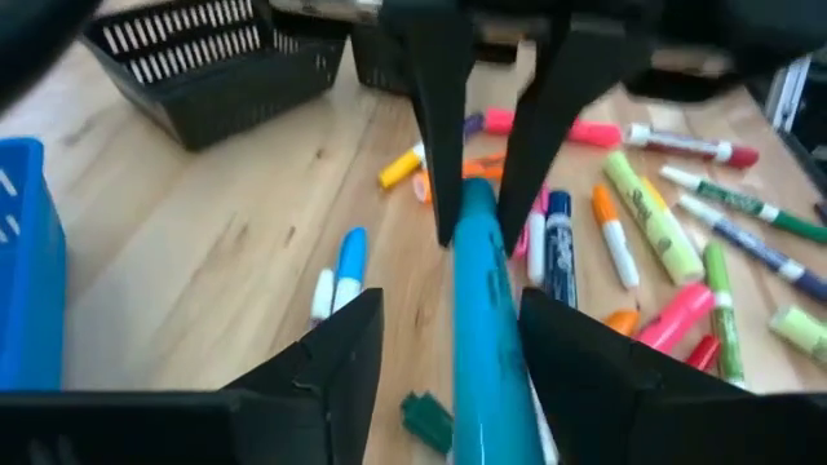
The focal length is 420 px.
(1) Along the approach axis only, how far from the fingertips to the green marker @ (702, 186) in mm? Number only.
Solution: 231
(2) Is the gripper more to the left than the red marker @ (601, 134) is? True or false?
Solution: true
(3) How much farther forward along the tool axis is the blue basket @ (32, 239) than the fingertips in mm? Number only.
Solution: 52
